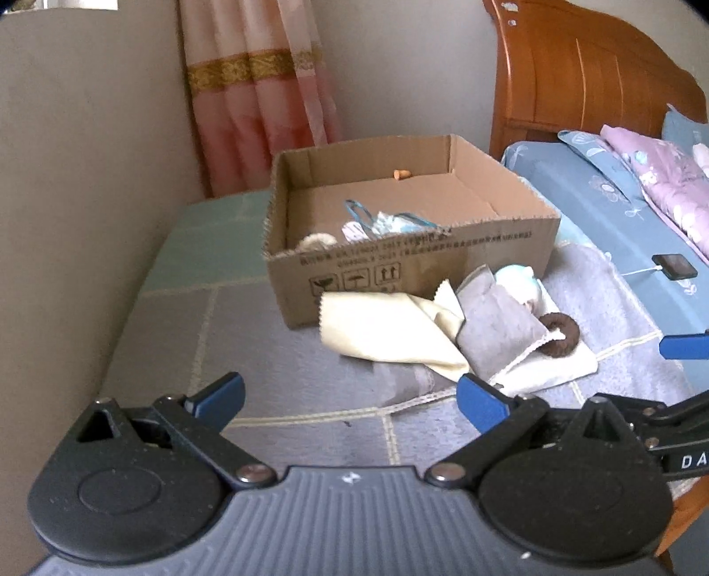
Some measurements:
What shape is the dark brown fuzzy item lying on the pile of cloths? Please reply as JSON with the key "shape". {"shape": "ring"}
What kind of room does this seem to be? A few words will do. A bedroom
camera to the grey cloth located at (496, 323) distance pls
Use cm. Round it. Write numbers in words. twenty-three centimetres
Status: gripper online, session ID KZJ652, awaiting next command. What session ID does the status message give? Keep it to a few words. KZJ652
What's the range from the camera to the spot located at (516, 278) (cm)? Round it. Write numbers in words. twenty-four centimetres
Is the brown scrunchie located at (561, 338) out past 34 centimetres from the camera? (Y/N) N
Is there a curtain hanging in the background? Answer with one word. Yes
